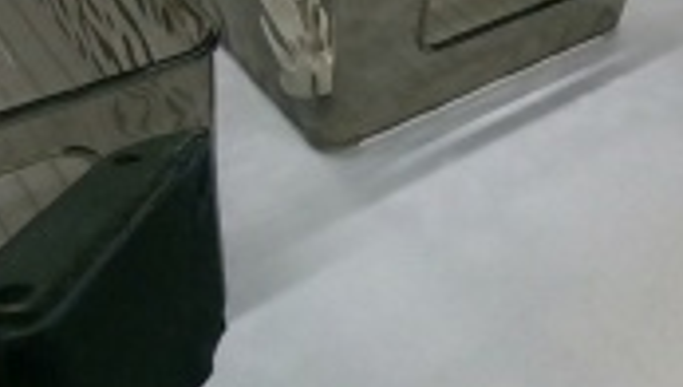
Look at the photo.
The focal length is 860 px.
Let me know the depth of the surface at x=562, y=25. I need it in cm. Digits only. 31.6
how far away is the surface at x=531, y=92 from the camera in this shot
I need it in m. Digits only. 0.315
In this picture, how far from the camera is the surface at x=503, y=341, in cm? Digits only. 24.3
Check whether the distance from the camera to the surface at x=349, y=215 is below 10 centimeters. no
